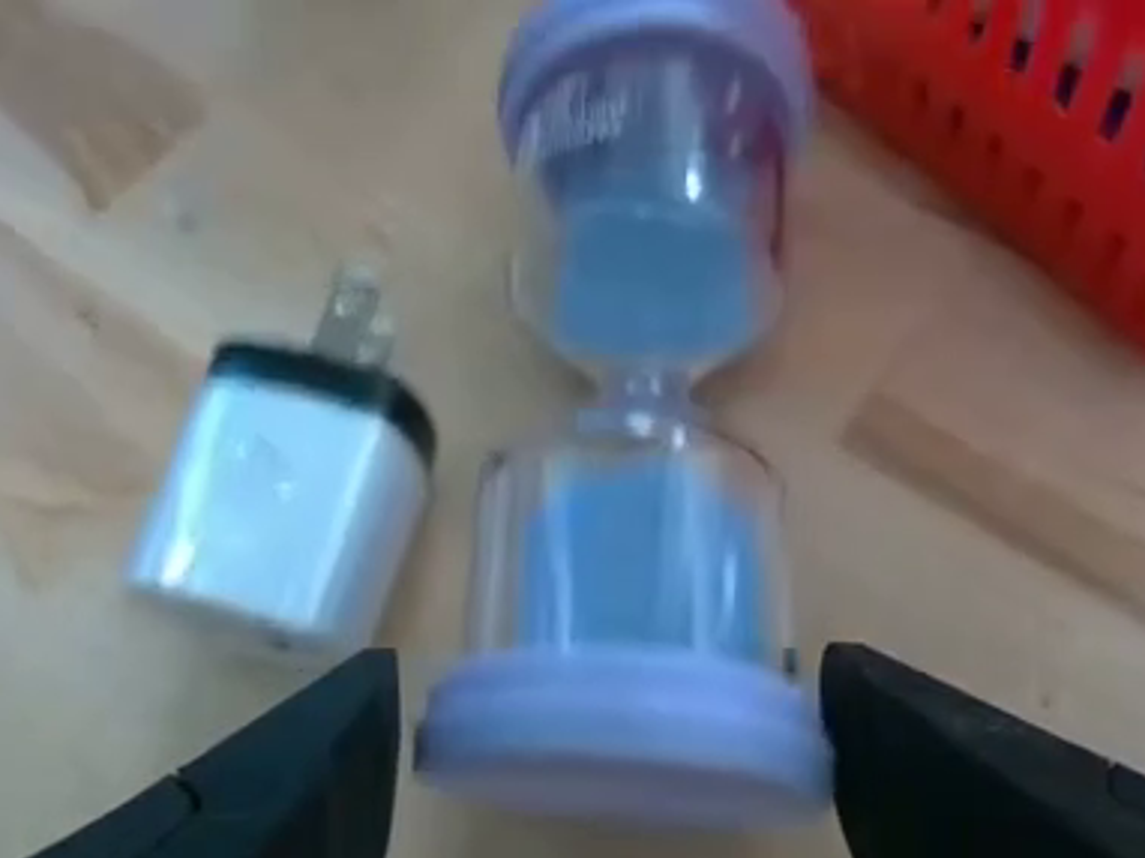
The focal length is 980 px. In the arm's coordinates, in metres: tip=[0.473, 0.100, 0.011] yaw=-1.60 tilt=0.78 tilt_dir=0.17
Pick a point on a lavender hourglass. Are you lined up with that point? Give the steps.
Lavender hourglass: at (630, 514)
Going straight down, the gripper lands at: (631, 698)
Gap right in the image ≈ 0.002 m
Gap up in the image ≈ 0.014 m
Image right, in the arm's axes = (cos(yaw), sin(yaw)) = (cos(-1.60), sin(-1.60)) = (-0.029, -1.000)
Image up, in the arm's axes = (-sin(yaw), cos(yaw)) = (1.000, -0.029)
Move = gap right · image right + gap up · image up = 0.002 · (-0.029, -1.000) + 0.014 · (1.000, -0.029) = (0.014, -0.002) m
Goal = tip + move = (0.473, 0.100) + (0.014, -0.002) = (0.487, 0.098) m
Length of the move = √(0.014² + (-0.002)²) = 0.014 m
Lined up (within 0.02 m)? 0.014 < 0.02, so yes
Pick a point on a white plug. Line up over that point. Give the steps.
White plug: at (274, 493)
Going straight down, the gripper lands at: (631, 698)
Gap right in the image ≈ -0.041 m
Gap up in the image ≈ 0.023 m
Image right, in the arm's axes = (cos(yaw), sin(yaw)) = (cos(-1.60), sin(-1.60)) = (-0.029, -1.000)
Image up, in the arm's axes = (-sin(yaw), cos(yaw)) = (1.000, -0.029)
Move = gap right · image right + gap up · image up = -0.041 · (-0.029, -1.000) + 0.023 · (1.000, -0.029) = (0.024, 0.040) m
Goal = tip + move = (0.473, 0.100) + (0.024, 0.040) = (0.497, 0.140) m
Length of the move = √(0.024² + 0.040²) = 0.047 m
Lined up before the move (within 0.02 m)? 0.047 ≥ 0.02, so no
